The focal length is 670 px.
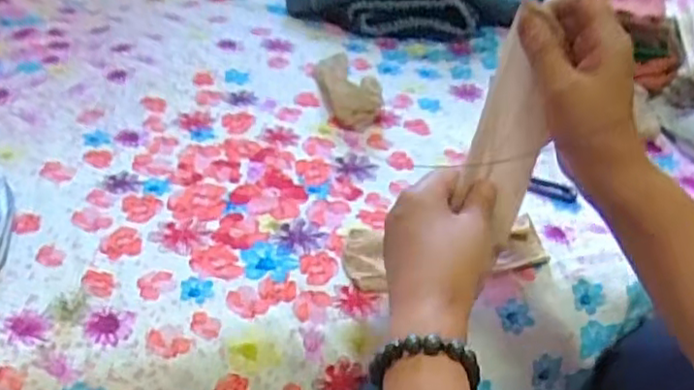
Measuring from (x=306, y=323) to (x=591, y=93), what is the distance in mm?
266

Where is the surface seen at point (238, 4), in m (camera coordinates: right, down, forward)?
(-0.146, -0.257, 0.904)

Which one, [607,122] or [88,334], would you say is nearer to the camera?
[607,122]

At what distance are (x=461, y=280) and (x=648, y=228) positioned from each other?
5.29 inches

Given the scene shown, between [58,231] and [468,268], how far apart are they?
351 millimetres

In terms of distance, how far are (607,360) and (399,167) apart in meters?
0.26

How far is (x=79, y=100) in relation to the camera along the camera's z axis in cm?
68.9

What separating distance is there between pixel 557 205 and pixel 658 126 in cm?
18.4

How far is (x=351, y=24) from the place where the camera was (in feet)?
2.79

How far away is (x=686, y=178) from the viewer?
697mm

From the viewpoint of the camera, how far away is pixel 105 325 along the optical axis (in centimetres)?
49.0

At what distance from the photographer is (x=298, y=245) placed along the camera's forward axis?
56.7 centimetres

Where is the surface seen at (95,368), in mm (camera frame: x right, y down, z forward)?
(-177, 122, 472)

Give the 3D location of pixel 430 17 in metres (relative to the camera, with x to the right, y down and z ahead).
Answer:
(0.104, -0.220, 0.831)

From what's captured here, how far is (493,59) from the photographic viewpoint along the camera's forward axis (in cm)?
83.4

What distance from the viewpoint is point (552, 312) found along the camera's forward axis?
0.57 metres

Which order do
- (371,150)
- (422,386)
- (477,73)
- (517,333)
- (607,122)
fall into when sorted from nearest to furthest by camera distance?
(422,386)
(607,122)
(517,333)
(371,150)
(477,73)

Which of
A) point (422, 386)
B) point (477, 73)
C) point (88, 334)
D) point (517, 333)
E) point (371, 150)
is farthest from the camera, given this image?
point (477, 73)

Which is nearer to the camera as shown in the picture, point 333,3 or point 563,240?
point 563,240

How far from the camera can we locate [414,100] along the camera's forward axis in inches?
29.46

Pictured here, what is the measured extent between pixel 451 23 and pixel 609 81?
0.43 meters

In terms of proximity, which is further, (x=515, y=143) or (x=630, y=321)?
(x=630, y=321)

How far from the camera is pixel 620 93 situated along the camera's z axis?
42.0 cm
